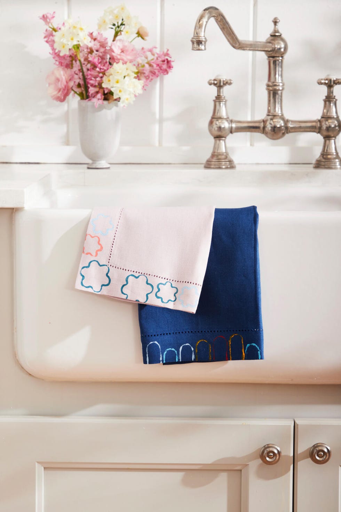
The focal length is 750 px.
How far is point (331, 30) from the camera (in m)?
1.532
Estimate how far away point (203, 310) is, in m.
1.052
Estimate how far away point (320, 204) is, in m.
1.406
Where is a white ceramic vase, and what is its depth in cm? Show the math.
Position in the image: (99, 131)
Edges: (98, 105), (99, 168)
Size in pixels = sqrt((99 - 98)^2 + (168 - 105)^2) = 63 px
True size ≈ 12.2 cm
Distance = focal length * true size / size in pixels = 750 * 12.2 / 63 = 145.2 cm
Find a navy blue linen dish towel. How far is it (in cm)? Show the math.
Position in the image: (216, 303)
Edges: (180, 363), (256, 211)
Size in pixels = sqrt((256 - 180)^2 + (363 - 211)^2) = 170 px
True size ≈ 23.8 cm
Distance = focal length * true size / size in pixels = 750 * 23.8 / 170 = 105.0 cm
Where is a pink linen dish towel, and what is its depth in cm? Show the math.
Position in the image: (148, 255)
Edges: (81, 258), (209, 251)
Size in pixels = sqrt((209 - 81)^2 + (258 - 251)^2) = 128 px
True size ≈ 17.9 cm
Distance = focal length * true size / size in pixels = 750 * 17.9 / 128 = 104.9 cm
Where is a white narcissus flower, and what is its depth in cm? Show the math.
Position in the image: (123, 82)
Edges: (114, 63), (132, 102)
Size in pixels = sqrt((132 - 114)^2 + (102 - 63)^2) = 43 px
True size ≈ 7.8 cm
Distance = focal length * true size / size in pixels = 750 * 7.8 / 43 = 136.0 cm
